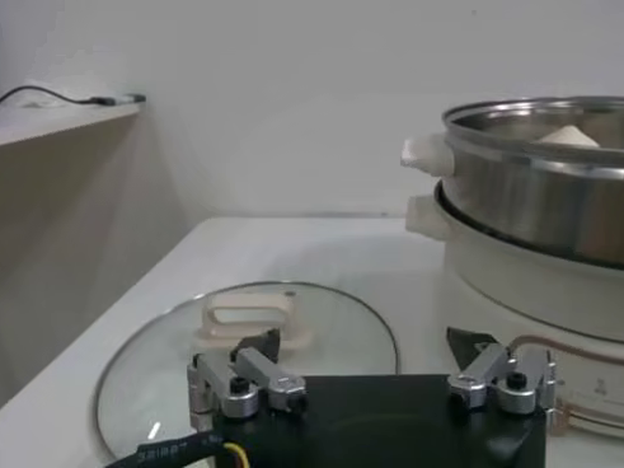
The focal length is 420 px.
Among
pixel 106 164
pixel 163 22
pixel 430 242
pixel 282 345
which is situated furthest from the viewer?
pixel 106 164

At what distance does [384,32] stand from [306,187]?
282 millimetres

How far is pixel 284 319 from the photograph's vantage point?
396mm

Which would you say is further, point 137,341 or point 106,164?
point 106,164

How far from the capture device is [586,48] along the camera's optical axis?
1.927 feet

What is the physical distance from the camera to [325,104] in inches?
27.30

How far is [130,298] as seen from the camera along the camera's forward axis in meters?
0.552

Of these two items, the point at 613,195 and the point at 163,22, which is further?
the point at 163,22

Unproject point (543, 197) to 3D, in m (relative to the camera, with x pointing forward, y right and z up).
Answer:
(0.259, 0.150, 0.023)

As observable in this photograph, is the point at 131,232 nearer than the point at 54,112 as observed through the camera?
No

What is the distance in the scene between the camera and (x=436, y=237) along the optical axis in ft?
1.214

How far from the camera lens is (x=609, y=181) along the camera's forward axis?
230mm

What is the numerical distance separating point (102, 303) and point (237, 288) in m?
0.528

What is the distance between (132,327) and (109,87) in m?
0.468

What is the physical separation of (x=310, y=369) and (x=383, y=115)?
1.460 ft

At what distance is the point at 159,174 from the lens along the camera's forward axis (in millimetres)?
794

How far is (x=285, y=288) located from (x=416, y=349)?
0.189 metres

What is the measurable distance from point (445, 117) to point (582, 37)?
1.275ft

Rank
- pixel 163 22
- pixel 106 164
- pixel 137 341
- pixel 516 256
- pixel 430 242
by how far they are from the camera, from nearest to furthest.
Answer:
pixel 516 256, pixel 137 341, pixel 430 242, pixel 163 22, pixel 106 164

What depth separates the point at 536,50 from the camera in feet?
1.973

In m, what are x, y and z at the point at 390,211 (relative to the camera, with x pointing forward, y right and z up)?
(0.743, 0.143, 0.040)

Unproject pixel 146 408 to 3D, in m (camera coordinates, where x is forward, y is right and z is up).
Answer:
(0.370, -0.142, -0.151)

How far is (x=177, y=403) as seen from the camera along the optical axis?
375 millimetres
